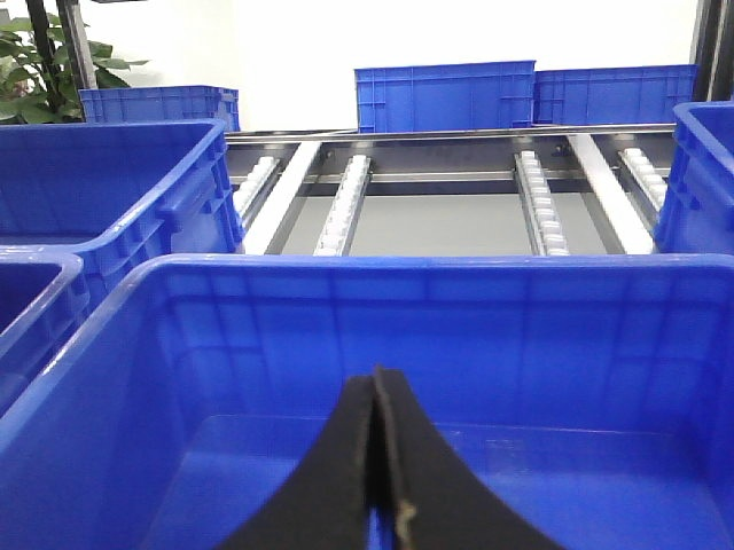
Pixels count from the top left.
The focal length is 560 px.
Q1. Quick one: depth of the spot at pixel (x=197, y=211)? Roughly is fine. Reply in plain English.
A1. I'd estimate 0.61 metres.

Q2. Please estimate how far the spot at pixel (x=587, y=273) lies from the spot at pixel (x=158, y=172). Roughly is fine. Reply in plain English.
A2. Roughly 0.57 metres in a straight line.

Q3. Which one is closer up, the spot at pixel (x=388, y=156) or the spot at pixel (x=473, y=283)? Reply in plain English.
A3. Closer: the spot at pixel (x=473, y=283)

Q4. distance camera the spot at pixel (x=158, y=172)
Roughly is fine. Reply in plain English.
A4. The depth is 0.75 metres.

